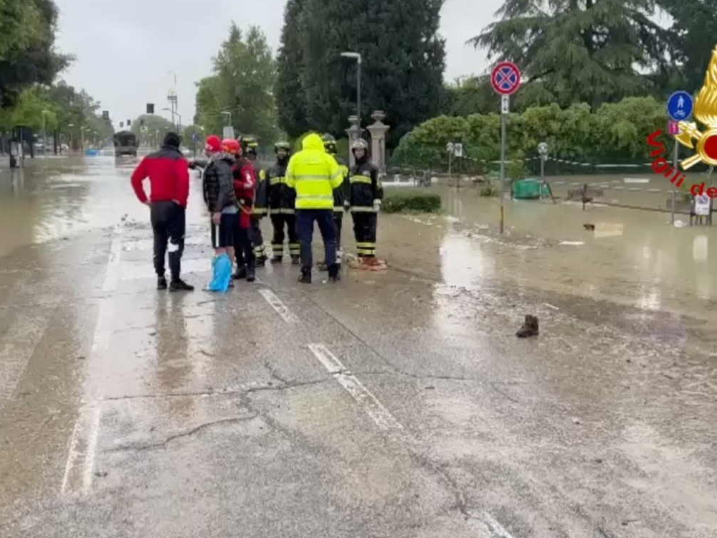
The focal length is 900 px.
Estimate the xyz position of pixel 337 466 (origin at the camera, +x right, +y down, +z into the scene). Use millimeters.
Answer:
(-114, 1070, 4869)

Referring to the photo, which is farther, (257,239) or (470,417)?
(257,239)

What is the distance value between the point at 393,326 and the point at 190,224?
1059 cm

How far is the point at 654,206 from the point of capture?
76.1 ft

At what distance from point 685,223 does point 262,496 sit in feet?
51.3

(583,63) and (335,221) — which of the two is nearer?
(335,221)

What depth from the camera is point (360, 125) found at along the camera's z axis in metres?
43.2

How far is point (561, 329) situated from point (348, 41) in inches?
1547

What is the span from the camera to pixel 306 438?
5319 mm

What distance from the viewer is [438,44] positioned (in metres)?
47.0

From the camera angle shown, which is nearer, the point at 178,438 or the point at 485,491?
the point at 485,491

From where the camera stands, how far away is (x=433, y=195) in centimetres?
2117

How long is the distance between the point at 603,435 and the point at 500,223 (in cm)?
1187

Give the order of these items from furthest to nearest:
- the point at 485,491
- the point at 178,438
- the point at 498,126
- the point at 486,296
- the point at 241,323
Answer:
1. the point at 498,126
2. the point at 486,296
3. the point at 241,323
4. the point at 178,438
5. the point at 485,491

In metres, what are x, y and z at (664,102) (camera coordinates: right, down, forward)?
(16.54, -8.98, 48.23)

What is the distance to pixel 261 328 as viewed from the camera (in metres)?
8.34

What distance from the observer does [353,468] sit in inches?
191

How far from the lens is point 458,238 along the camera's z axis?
15875mm

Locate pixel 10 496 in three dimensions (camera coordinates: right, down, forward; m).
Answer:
(-1.75, 1.14, 4.56)

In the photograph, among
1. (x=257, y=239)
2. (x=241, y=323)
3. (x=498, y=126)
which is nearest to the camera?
(x=241, y=323)

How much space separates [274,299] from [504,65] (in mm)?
6687

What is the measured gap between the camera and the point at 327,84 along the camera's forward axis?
4700 cm

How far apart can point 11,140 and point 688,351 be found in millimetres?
70733
